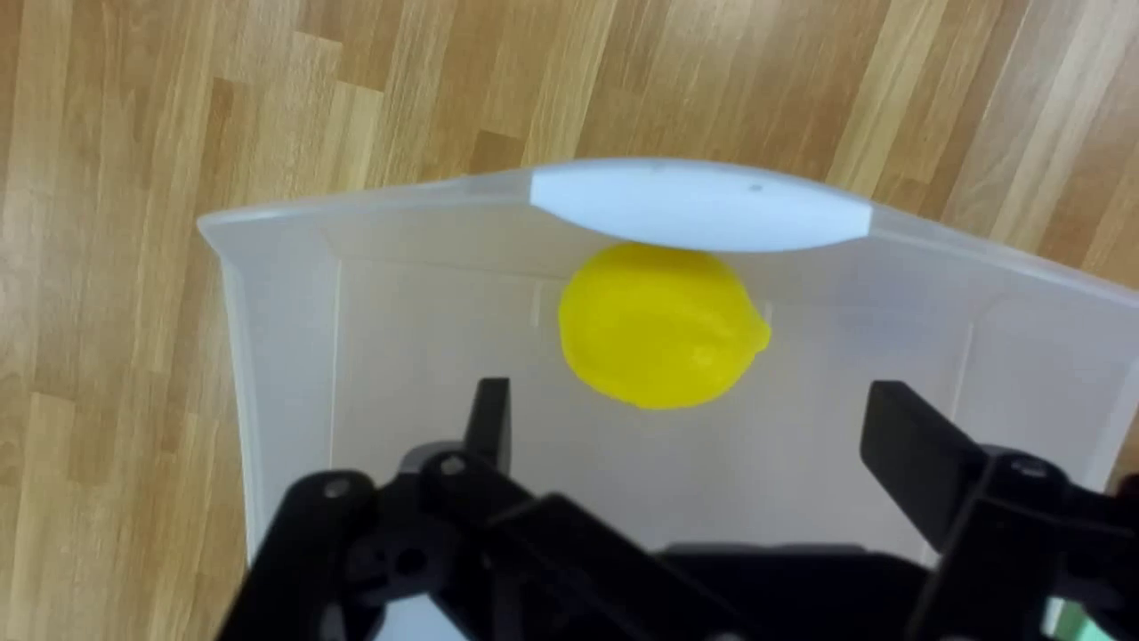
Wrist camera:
What's the handle's width? Measure in cm. Answer in JSON.
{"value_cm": 2.0}
Give the true size of the handle along its longest axis. Measure in cm. Answer in JSON.
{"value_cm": 8.1}
Which lies at the greater depth: the open drawer or the handle? Answer in JSON.
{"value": "open drawer"}
The handle at (699,206) is how far from the lemon at (658,328)? Measure in cm. Answer in JSON.
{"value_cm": 5.6}
